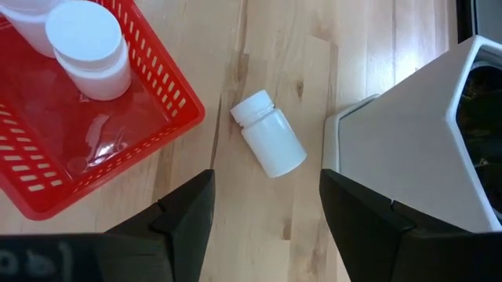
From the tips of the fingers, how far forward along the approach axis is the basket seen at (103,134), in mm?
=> ~89 millimeters.
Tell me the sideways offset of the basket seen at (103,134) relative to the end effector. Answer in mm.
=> 124 millimeters left.
